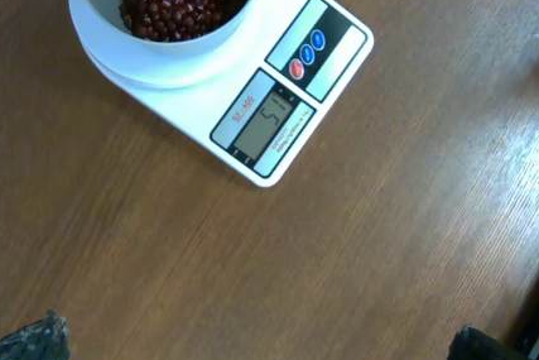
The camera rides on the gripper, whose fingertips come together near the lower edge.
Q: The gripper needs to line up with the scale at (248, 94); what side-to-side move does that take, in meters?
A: Close to 0.013 meters left.
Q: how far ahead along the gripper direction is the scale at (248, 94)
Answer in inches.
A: Approximately 9.7 inches.
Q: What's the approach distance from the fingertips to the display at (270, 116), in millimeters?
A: Around 242 millimeters to go.
